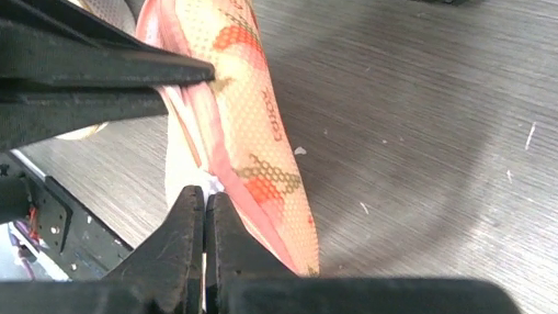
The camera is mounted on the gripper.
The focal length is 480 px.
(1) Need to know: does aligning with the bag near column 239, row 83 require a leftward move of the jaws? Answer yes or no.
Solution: No.
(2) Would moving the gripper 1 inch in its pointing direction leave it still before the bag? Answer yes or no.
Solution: Yes.
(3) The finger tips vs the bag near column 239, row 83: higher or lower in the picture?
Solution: Lower.
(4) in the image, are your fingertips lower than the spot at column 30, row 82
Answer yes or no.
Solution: Yes.
